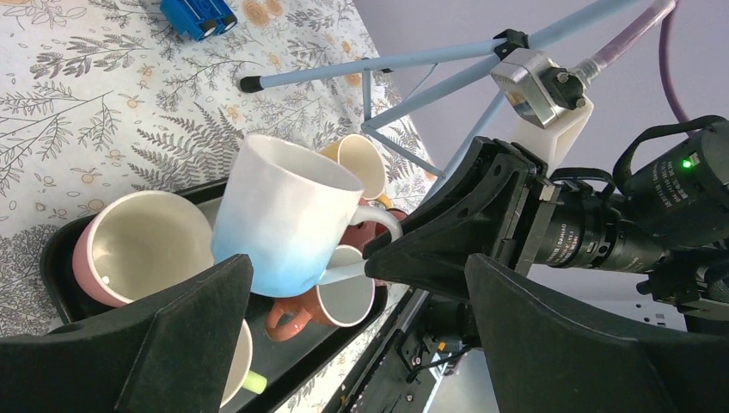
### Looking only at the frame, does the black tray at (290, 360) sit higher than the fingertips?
No.

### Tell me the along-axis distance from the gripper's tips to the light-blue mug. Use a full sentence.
Looking down the gripper's axis, the fingertips are behind the light-blue mug by 2.2 in.

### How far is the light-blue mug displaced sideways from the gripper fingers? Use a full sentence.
With respect to the gripper tips, the lateral displacement of the light-blue mug is 1.6 in to the left.

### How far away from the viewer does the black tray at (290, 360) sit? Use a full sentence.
From the viewpoint of this photo, the black tray is 16.7 in away.

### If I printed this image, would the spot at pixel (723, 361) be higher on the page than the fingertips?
No.

